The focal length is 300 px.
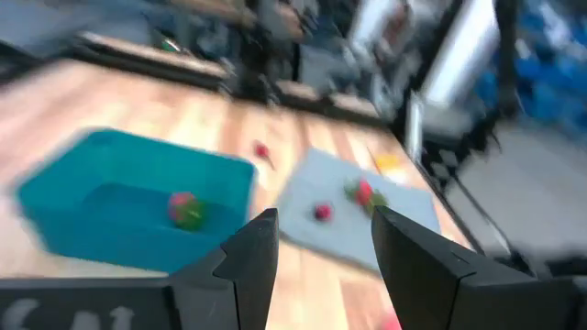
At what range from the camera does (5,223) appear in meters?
0.273

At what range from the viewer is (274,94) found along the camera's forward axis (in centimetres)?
66.2

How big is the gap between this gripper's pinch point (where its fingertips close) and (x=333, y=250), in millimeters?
261

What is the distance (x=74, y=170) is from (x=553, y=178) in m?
4.361

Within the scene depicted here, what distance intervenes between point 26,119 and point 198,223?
29.9 centimetres

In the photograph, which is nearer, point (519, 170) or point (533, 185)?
point (533, 185)

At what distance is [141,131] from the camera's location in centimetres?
45.5

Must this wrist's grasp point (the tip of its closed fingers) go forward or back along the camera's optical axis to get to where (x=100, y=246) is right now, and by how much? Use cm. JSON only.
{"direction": "forward", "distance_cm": 14.0}

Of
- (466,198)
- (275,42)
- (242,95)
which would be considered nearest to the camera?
(275,42)

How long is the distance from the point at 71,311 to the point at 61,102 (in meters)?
0.554

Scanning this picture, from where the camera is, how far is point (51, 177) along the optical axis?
0.863 ft

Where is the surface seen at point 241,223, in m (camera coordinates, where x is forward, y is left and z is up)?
(0.352, 0.065, -0.066)

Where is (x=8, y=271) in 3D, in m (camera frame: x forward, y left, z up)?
(0.240, 0.234, -0.085)

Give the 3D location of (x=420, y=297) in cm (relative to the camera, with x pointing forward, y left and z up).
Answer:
(7.2, -3.0, -3.2)

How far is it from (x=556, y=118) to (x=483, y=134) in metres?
4.599

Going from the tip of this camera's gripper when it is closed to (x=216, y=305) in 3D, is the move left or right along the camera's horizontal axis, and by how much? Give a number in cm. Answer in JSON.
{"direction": "left", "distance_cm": 2.3}

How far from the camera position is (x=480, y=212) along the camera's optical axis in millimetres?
2313

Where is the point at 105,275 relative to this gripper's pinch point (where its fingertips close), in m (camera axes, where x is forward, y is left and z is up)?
(0.149, 0.179, -0.076)

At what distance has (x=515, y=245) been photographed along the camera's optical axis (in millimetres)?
2037

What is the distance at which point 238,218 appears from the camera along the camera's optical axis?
35.8 cm

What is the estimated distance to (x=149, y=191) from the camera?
356 mm

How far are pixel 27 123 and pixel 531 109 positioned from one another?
545.4 cm

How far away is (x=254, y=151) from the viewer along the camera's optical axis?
1.635 ft

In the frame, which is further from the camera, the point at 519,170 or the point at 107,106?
the point at 519,170

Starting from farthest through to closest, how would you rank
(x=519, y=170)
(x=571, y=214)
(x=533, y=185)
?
(x=519, y=170), (x=533, y=185), (x=571, y=214)

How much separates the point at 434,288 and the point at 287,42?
602 mm

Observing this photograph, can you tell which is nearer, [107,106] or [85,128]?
[85,128]
